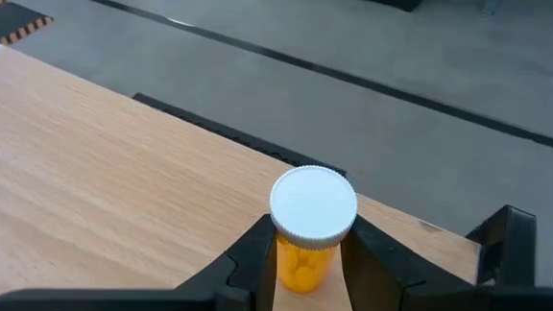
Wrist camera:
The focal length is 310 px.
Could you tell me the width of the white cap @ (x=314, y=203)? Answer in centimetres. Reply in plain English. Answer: The span of the white cap @ (x=314, y=203) from edge to edge is 2.6 centimetres.
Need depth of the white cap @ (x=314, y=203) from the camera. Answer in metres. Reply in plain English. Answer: From the viewpoint of this photo, the white cap @ (x=314, y=203) is 0.095 metres away.
